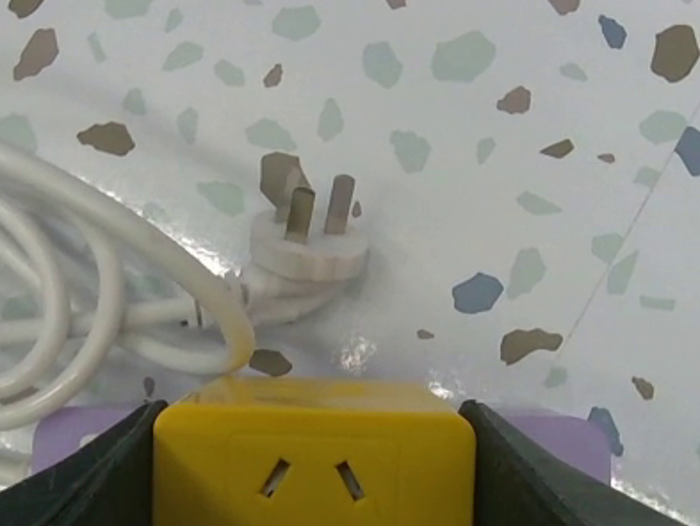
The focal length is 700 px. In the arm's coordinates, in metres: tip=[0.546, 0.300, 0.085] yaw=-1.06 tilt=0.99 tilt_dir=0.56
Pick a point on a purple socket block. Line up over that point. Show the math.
Purple socket block: at (70, 428)
Spot straight below the gripper: (313, 421)
Offset right in the image ≈ -0.072 m
Offset up in the image ≈ -0.002 m
Image right, in the arm's axes = (cos(yaw), sin(yaw)) = (cos(-1.06), sin(-1.06)) = (0.489, -0.872)
Image up, in the arm's axes = (-sin(yaw), cos(yaw)) = (0.872, 0.489)
Move = offset right × image right + offset up × image up = -0.072 × (0.489, -0.872) + (-0.002) × (0.872, 0.489) = (-0.037, 0.062) m
New position = tip + move = (0.546, 0.300) + (-0.037, 0.062) = (0.509, 0.362) m
Distance to move = √((-0.037)² + 0.062²) = 0.072 m
Lined up already (within 0.02 m)? 0.072 ≥ 0.02, so no
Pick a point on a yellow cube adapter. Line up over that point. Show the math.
Yellow cube adapter: at (312, 500)
Spot straight below the gripper: (313, 421)
Offset right in the image ≈ 0.002 m
Offset up in the image ≈ -0.013 m
Image right, in the arm's axes = (cos(yaw), sin(yaw)) = (cos(-1.06), sin(-1.06)) = (0.489, -0.872)
Image up, in the arm's axes = (-sin(yaw), cos(yaw)) = (0.872, 0.489)
Move = offset right × image right + offset up × image up = 0.002 × (0.489, -0.872) + (-0.013) × (0.872, 0.489) = (-0.010, -0.008) m
New position = tip + move = (0.546, 0.300) + (-0.010, -0.008) = (0.536, 0.292) m
Distance to move = √((-0.010)² + (-0.008)²) = 0.013 m
Lined up already (within 0.02 m)? 0.013 < 0.02, so yes
